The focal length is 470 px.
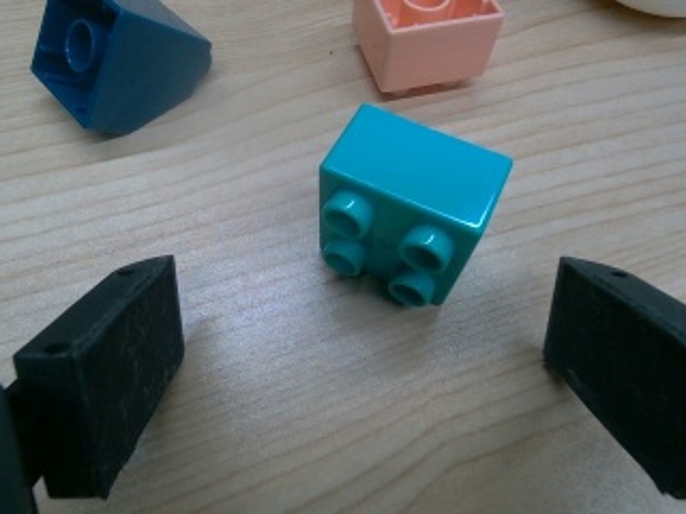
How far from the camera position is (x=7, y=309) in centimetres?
10.4

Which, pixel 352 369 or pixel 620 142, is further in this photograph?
pixel 620 142

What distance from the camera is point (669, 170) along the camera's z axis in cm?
13.1

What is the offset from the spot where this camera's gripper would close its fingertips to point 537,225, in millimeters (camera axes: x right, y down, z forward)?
(45, -16, 7)

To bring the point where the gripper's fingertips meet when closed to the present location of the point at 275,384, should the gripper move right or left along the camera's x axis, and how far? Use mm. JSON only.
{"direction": "left", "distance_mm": 18}

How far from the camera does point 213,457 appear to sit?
91 millimetres

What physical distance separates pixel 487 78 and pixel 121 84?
0.107 meters

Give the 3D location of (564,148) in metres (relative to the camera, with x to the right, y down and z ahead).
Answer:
(0.062, -0.030, 0.133)

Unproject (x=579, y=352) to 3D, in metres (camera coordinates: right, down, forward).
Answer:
(0.041, 0.017, 0.083)

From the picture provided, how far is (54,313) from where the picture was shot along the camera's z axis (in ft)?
0.337

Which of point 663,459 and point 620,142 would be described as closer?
point 663,459

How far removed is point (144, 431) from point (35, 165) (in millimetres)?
81

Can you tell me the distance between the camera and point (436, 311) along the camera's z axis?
10.8 cm

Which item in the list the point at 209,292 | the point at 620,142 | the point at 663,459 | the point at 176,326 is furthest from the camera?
the point at 620,142

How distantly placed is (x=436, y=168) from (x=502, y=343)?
44mm

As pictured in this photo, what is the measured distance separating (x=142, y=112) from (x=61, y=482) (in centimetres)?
10.0

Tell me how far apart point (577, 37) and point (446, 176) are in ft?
0.354

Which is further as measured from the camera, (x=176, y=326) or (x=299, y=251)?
(x=299, y=251)

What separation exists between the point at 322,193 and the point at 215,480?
0.197 ft

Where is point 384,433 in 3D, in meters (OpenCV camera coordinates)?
(0.008, 0.036, 0.095)

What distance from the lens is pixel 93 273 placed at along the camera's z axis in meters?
0.109

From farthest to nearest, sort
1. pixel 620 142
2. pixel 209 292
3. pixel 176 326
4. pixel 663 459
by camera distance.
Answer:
pixel 620 142
pixel 209 292
pixel 176 326
pixel 663 459

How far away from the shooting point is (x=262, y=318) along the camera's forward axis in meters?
0.106

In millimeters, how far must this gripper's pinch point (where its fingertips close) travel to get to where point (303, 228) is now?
21

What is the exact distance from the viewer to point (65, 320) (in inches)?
2.45

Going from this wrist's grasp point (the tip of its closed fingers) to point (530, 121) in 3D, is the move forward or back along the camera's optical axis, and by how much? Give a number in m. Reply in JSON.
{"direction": "forward", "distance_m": 0.024}

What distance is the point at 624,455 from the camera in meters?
0.095
